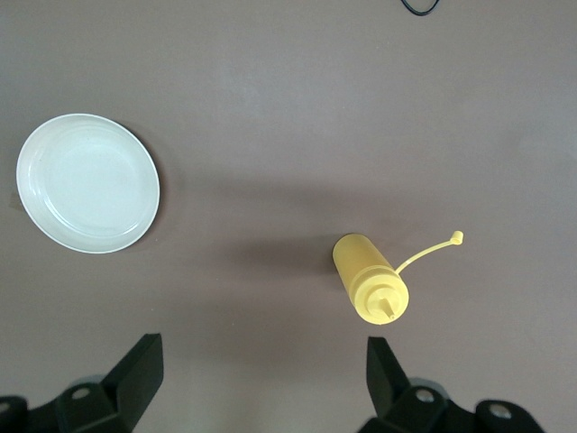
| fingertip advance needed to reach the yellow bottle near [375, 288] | 21.7 centimeters |
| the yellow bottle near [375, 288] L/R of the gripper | right |
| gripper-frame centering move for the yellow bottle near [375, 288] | right by 10.7 centimeters / down by 4.4 centimeters |
